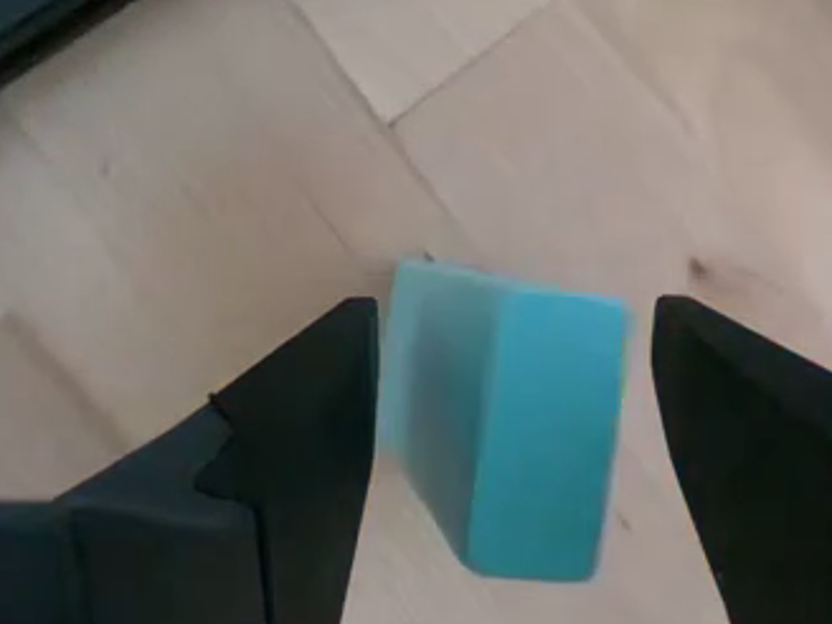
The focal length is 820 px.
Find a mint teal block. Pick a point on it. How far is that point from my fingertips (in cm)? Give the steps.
Where the fingertips would meet: pixel (502, 336), depth ≈ 11.0 cm
Mint teal block: pixel (506, 348), depth ≈ 7.8 cm
Ahead = object depth - fingertip depth = 7.8 - 11.0 = -3.2 cm
Right of the fingertips ≈ -0.3 cm
Down from the fingertips ≈ -0.4 cm
Total distance = √(ahead² + right² + down²) = √((-3.2)² + (-0.3)² + (-0.4)²) = 3.2 cm
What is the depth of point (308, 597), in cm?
7.2
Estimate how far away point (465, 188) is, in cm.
13.8
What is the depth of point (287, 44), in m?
0.130
